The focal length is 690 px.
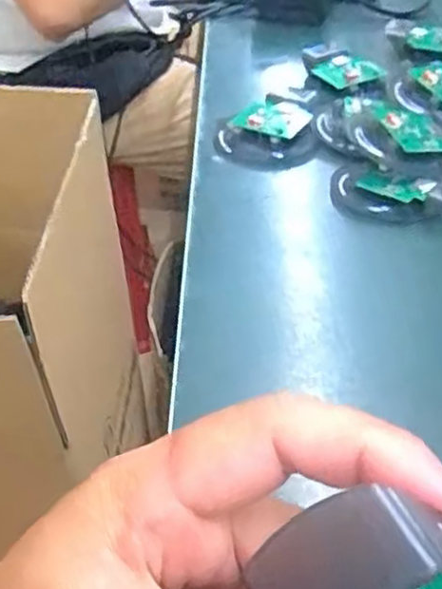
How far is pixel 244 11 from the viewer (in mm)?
878

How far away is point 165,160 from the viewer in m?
1.236

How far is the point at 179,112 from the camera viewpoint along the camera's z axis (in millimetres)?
1175

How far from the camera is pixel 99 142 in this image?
2.861 feet

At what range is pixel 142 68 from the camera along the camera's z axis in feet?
3.886

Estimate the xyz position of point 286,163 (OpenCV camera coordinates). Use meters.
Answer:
(0.057, -0.106, 0.623)

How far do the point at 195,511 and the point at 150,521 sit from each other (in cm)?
1.1

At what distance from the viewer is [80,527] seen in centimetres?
15.4

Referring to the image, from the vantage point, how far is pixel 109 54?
1179 millimetres

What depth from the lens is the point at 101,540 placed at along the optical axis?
151mm

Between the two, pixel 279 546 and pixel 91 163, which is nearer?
pixel 279 546

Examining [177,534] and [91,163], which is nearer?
[177,534]

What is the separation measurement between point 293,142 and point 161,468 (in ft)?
1.672

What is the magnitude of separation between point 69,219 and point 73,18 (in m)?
0.272

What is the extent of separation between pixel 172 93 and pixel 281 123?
57.3cm

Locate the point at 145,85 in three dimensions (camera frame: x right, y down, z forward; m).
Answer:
(-0.118, -0.320, 1.197)

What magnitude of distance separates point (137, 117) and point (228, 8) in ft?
1.160

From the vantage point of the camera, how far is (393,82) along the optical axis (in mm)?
671

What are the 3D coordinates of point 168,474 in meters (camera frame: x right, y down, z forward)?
(-0.012, 0.042, 0.153)
